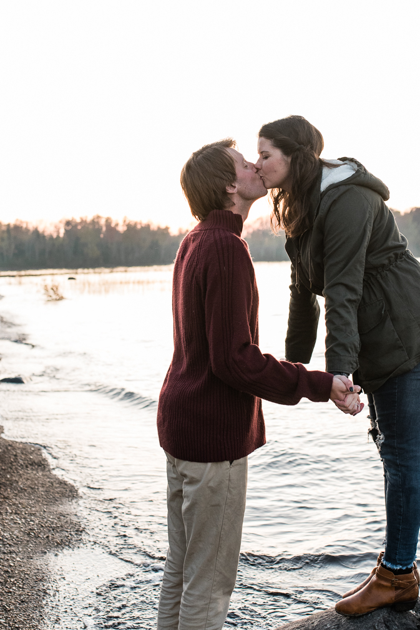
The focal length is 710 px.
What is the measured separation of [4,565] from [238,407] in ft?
11.6

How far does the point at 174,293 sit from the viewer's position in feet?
9.68

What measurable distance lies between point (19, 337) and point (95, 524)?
22094 mm

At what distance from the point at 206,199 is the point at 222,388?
755 mm

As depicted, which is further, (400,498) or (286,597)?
(286,597)

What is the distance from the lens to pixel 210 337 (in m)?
2.71

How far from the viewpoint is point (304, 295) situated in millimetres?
3583

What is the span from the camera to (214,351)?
8.88 ft

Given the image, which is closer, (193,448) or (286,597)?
(193,448)

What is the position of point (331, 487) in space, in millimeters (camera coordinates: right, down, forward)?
(1509, 2122, 8842)

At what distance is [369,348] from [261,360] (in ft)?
2.32

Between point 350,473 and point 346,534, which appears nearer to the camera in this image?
point 346,534

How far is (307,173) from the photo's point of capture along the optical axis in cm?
304

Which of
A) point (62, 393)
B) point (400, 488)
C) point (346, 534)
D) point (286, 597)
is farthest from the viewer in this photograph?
point (62, 393)

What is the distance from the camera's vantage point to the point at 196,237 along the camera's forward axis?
2820 millimetres

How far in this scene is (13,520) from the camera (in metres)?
6.62

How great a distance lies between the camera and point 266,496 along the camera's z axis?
848 centimetres

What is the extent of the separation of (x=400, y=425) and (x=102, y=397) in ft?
41.6

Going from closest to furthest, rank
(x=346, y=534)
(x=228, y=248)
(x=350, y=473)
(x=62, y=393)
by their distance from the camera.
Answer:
(x=228, y=248), (x=346, y=534), (x=350, y=473), (x=62, y=393)

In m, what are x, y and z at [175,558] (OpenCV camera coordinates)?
(-0.14, 1.03, 3.10)

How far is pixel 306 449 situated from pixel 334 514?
3.22 metres

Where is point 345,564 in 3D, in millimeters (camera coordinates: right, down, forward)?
(1175, 2152, 6227)

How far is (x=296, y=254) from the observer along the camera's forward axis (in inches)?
133
